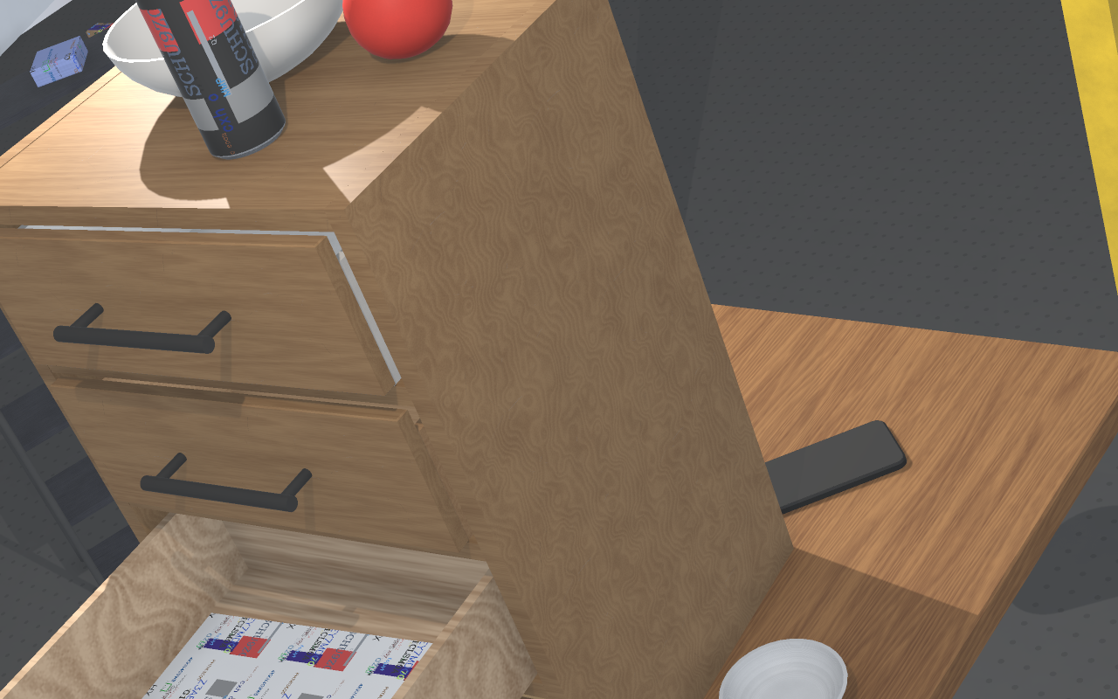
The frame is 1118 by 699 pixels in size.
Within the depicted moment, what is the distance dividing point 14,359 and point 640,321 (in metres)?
3.103

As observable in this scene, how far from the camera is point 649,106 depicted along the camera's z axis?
4.107 metres

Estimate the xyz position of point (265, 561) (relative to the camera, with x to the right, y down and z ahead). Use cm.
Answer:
(-23.6, 17.0, 144.9)

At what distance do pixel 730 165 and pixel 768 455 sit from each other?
7.197 ft

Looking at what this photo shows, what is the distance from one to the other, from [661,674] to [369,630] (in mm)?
222

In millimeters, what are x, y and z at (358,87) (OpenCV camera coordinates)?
(-131, -171, 1178)

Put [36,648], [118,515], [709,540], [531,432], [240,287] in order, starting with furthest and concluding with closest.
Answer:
[118,515], [36,648], [709,540], [531,432], [240,287]

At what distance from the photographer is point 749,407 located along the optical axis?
1.685 m

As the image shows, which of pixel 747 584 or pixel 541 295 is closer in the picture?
pixel 541 295

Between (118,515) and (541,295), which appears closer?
(541,295)

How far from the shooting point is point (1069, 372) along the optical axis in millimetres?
1574

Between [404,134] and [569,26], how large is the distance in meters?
0.174

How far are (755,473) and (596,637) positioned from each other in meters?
0.240

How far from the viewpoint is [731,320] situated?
1817 millimetres

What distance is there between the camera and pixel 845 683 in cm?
132.8

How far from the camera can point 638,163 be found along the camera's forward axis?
128.1cm

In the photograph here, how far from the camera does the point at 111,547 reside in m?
3.307

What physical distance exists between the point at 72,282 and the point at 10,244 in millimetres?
52

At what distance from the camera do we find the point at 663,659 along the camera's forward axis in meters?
1.344

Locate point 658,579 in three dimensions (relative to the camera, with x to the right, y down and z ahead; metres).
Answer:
(0.073, 0.170, 1.332)

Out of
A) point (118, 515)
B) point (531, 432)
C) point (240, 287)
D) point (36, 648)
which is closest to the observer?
point (240, 287)

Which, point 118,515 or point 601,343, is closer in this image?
point 601,343

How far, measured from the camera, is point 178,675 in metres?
1.384
